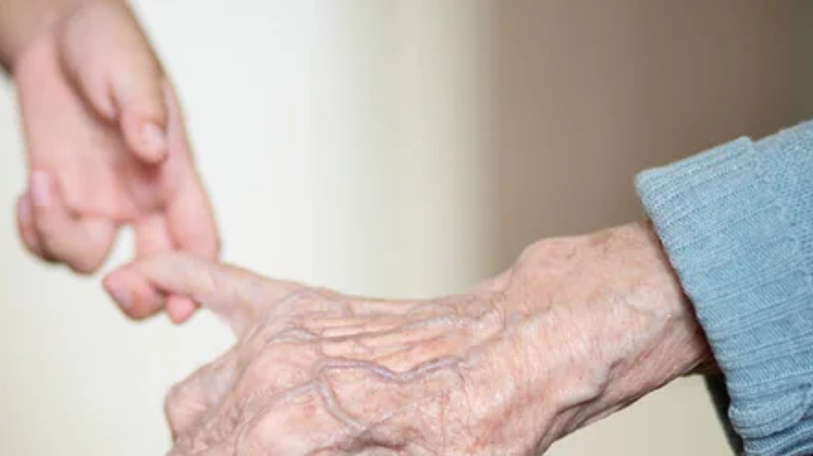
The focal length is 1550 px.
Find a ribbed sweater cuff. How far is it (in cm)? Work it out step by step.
Pixel: (751, 304)
Edge pixels: (696, 157), (810, 455)
Size in the image = √((810 - 696)² + (455 - 157)²) = 319 px
Actual size ≈ 9.7 cm
Distance from the camera = focal length · actual size / size in the image = 1550 · 9.7 / 319 = 47.1 cm
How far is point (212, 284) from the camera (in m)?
0.621
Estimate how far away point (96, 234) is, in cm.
68.7
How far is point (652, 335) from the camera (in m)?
0.493
